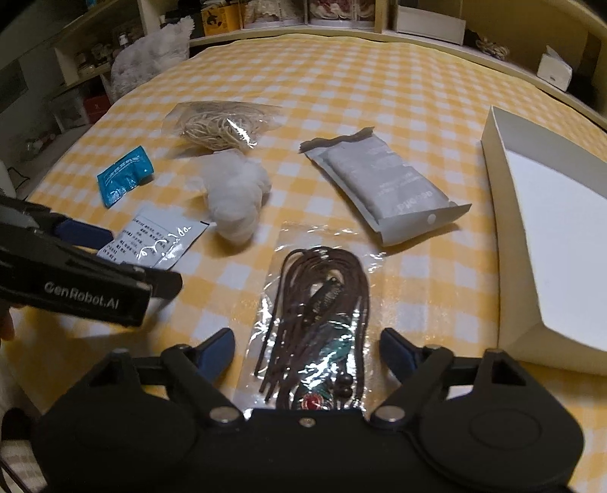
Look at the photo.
Tell me how far into the scene the surface at (431, 289) sits, measured from the camera. Report lengths in mm. Roughly 173 millimeters.
Tell me how far into the scene the open white box near (550, 228) sits, measured from the camera. Report lengths in mm. Roughly 194 millimeters.
Tell me how far into the scene the surface at (362, 80) sits, measured from the camera. Report lengths in mm. Roughly 344 millimeters.
Tell me how far into the scene the surface at (172, 135) sits, measured from the camera. Report lengths in mm. Roughly 286 millimeters.
Tell me how far into the scene the surface at (79, 275) sits, measured from the camera. Report lengths in mm. Roughly 78 millimeters.
Tell me how far into the scene the surface at (316, 324) sits, measured from the camera. Report lengths in mm. Roughly 156 millimeters.
How far from the open white box near (550, 228) is the surface at (439, 409)? Report lengths in mm. Roughly 253 millimeters.
